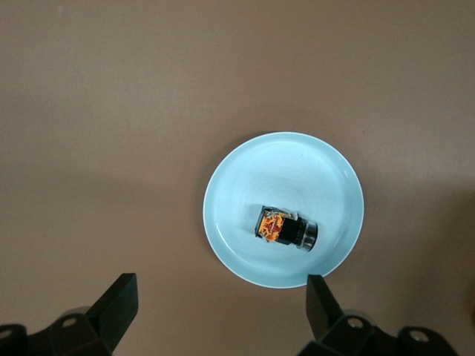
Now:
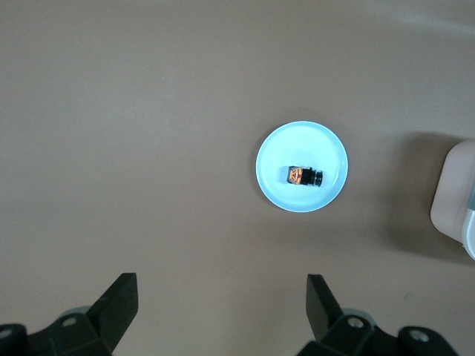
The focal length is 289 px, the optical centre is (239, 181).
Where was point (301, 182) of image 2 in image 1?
[279, 239]
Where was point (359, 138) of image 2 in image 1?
[388, 177]
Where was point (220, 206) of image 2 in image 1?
[135, 253]
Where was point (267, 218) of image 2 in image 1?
[213, 284]
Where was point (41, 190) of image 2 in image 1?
out of view
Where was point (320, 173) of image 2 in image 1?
[313, 229]
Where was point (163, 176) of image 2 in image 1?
[43, 188]
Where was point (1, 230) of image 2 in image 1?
out of view
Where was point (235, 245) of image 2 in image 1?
[154, 318]
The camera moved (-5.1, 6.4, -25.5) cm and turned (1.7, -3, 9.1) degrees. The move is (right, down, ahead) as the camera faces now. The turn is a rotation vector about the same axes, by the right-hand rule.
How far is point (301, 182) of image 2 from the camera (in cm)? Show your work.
Same point in image 1: (279, 239)
Lens distortion: small
Corrected for the turn = (279, 239) rotated by (-1.7, 3, -9.1) degrees = (304, 240)
Parallax in y = 240 − 182 = 58 px
Pixels from centre = 240 − 181 = 59 px
Depth = (focal length × move down − pixels from centre × move ahead) / parallax = (289 × 6.4 − 59 × (-25.5)) / 58 = (1849.6 − (-1504.5)) / 58 = 3354.1 / 58 = 57.8 cm
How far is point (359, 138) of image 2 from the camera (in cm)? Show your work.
Same point in image 1: (388, 177)
Lens distortion: small
Corrected for the turn = (388, 177) rotated by (-1.7, 3, -9.1) degrees = (406, 160)
Parallax in x = 406 − 359 = 47 px
Pixels from centre = 406 − 239 = 167 px
Depth = (focal length × move right − pixels from centre × move ahead) / parallax = (289 × (-5.1) − 167 × (-25.5)) / 47 = (-1473.9 − (-4258.5)) / 47 = 2784.6 / 47 = 59.2 cm
